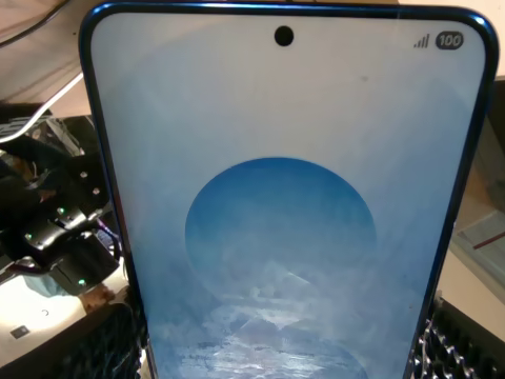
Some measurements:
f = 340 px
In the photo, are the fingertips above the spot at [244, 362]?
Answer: Yes.
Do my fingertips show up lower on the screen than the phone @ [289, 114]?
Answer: Yes.
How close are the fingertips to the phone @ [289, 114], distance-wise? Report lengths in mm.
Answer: The gap from the gripper tips to the phone @ [289, 114] is around 56 millimeters.
